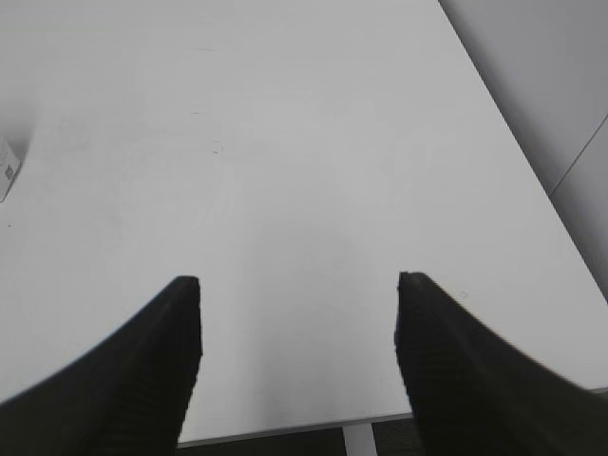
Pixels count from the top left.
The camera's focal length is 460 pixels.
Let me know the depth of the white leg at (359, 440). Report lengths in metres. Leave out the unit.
0.330
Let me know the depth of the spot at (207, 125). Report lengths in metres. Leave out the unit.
0.485
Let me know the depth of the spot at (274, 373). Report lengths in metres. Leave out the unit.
0.341
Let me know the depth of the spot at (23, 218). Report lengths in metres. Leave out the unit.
0.406
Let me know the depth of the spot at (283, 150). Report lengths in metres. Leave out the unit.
0.471
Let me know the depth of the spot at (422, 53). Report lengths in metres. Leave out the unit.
0.581
